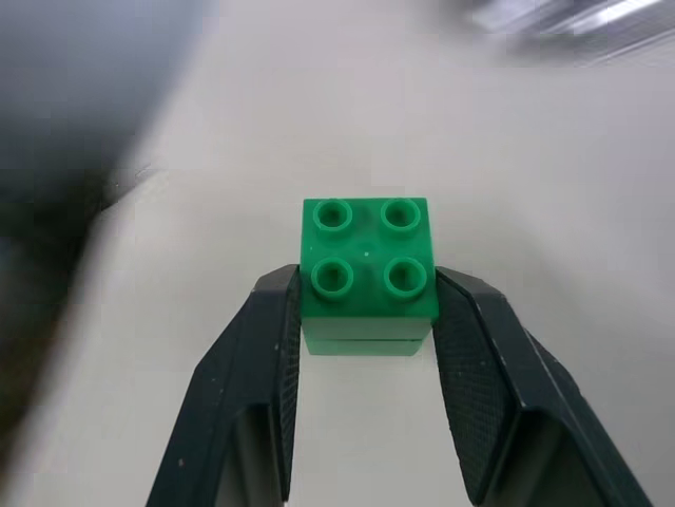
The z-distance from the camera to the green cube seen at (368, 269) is 9.7 centimeters.
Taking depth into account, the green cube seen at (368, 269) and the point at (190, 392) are 4.8 centimeters apart.
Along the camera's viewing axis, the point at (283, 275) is 9.1 centimeters out.
